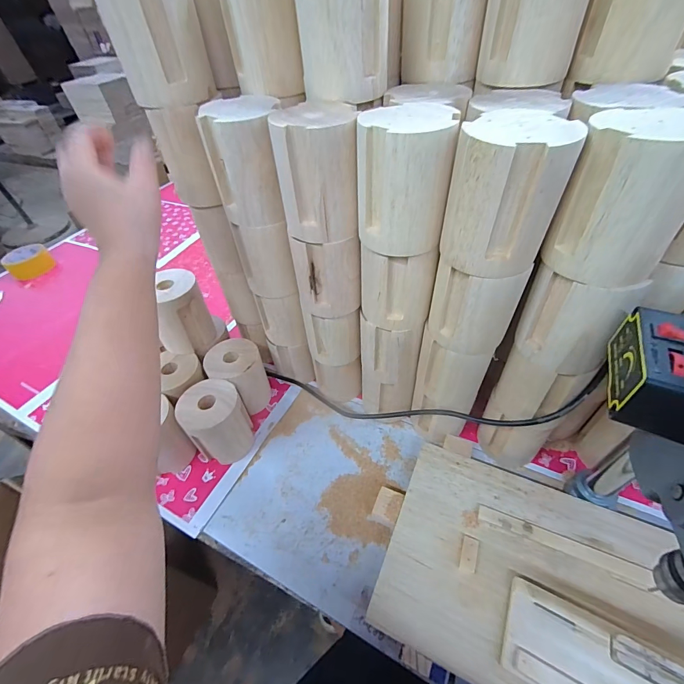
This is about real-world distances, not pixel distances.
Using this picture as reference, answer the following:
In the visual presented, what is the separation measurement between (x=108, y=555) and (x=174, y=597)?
965 millimetres

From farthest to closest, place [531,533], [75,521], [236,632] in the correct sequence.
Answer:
[236,632] > [531,533] > [75,521]

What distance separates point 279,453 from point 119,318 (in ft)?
1.03

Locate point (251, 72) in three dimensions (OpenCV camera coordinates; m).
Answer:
(-0.089, -0.264, 0.334)

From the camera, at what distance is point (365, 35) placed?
0.29 m

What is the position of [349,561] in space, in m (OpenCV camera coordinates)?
(0.009, 0.259, 0.402)

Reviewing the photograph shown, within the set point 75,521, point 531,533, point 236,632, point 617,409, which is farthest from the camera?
point 236,632

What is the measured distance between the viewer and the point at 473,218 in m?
0.25

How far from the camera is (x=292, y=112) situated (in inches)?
11.52

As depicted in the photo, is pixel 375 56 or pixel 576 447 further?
pixel 576 447

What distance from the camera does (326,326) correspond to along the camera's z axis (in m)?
0.43

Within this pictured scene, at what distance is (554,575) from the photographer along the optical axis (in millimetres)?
362

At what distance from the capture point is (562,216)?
25.8 cm

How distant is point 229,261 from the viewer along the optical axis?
0.45m

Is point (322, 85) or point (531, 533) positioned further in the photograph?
point (531, 533)

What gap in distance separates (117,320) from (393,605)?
0.37m

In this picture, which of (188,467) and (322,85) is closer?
(322,85)

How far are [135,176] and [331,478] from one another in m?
0.41

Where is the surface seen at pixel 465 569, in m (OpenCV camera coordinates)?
(0.131, 0.241, 0.360)

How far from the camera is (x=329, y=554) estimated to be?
0.41 meters

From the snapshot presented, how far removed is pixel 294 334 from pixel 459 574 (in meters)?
0.35

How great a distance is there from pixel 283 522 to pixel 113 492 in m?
0.27

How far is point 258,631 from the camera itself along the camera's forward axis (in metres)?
0.91
